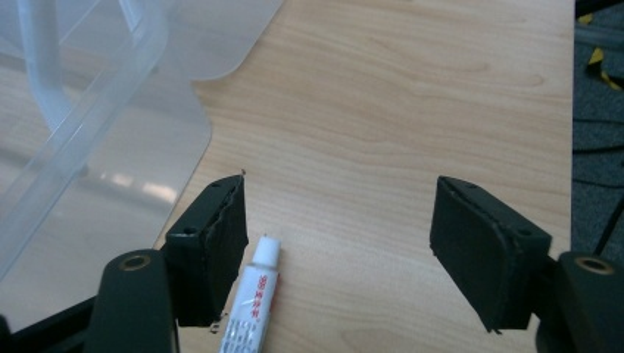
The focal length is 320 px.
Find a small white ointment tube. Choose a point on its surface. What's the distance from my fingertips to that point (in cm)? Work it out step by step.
Where the fingertips would meet: at (336, 194), depth: about 11.2 cm
Small white ointment tube: at (247, 324), depth: about 17.0 cm
Ahead = object depth - fingertip depth = 17.0 - 11.2 = 5.8 cm
Right of the fingertips: about -4.3 cm
Down from the fingertips: about 7.3 cm
Total distance = sqrt(ahead^2 + right^2 + down^2) = sqrt(5.8^2 + (-4.3)^2 + 7.3^2) = 10.3 cm
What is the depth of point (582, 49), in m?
0.897
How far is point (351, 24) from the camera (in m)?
0.280
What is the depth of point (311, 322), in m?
0.185
